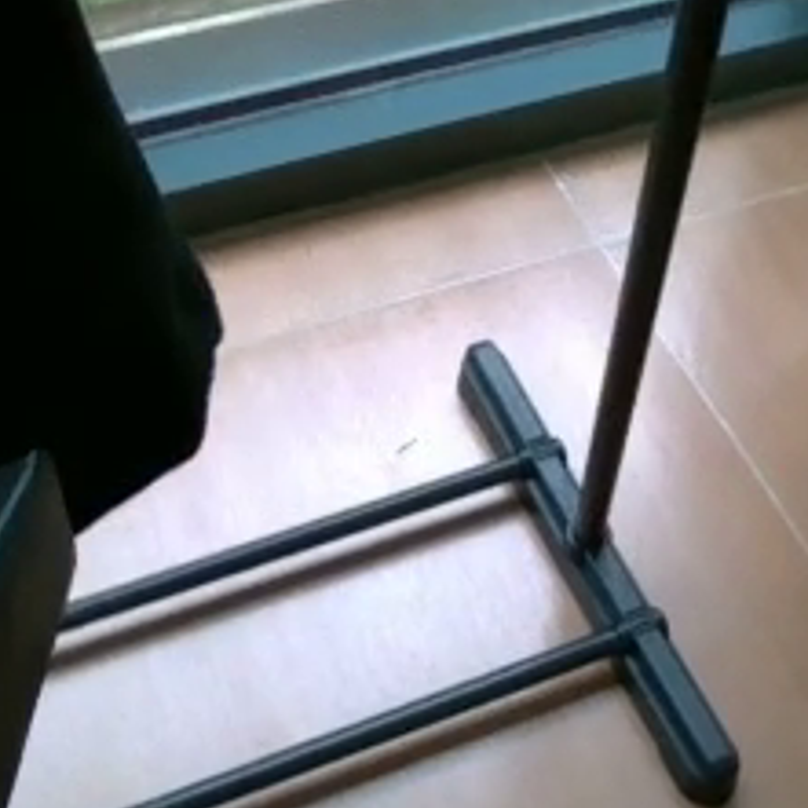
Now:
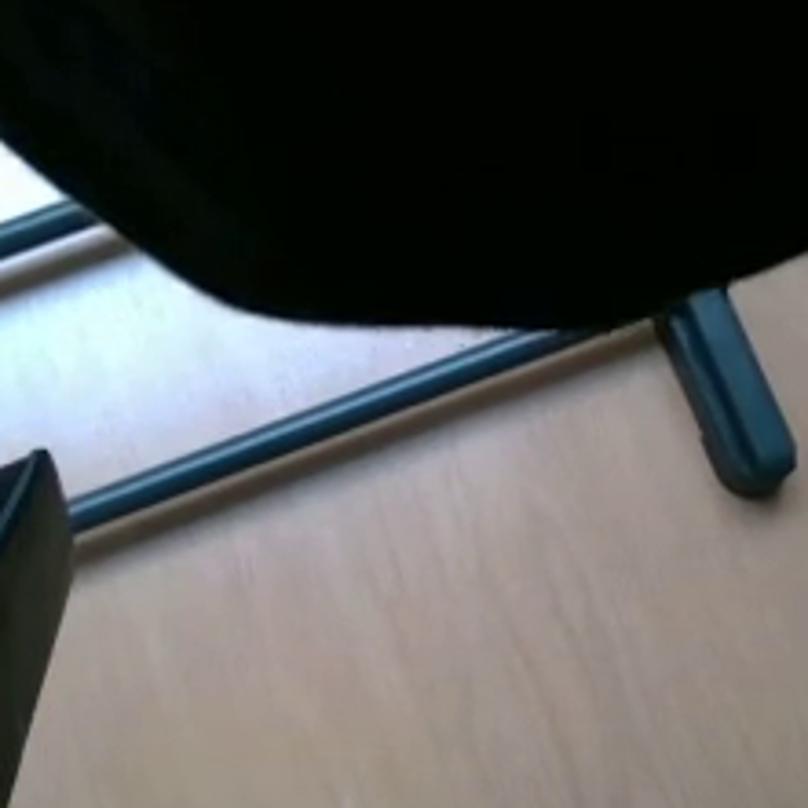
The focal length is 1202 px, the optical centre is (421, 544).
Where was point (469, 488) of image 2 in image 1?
[467, 802]
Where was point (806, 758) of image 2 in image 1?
out of view
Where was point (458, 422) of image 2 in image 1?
[456, 749]
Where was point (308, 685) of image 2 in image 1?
out of view
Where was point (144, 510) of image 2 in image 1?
out of view
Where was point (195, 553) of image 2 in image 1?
out of view
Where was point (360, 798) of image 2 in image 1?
out of view
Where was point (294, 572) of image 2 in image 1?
out of view
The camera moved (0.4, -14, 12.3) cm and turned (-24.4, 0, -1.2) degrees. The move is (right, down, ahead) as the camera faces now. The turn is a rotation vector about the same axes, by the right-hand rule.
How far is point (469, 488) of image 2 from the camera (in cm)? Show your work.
Match in image 1: (467, 802)
Lens distortion: small
Without the rotation = (467, 802) rotated by (24.4, 0, 1.2) degrees = (467, 283)
Disparity in y = 283 - 488 = -205 px
Pixels from centre = 283 - 544 = -261 px
Depth = (focal length * move down - pixels from centre * move ahead) / disparity = (1202 * (-14) - (-261) * 12.3) / (-205) = (-16828 - (-3210.3)) / (-205) = -13617.7 / (-205) = 66.4 cm
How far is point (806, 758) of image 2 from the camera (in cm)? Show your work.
Match in image 1: out of view, so can't triangulate
Depth by eye ~ 65.4 cm
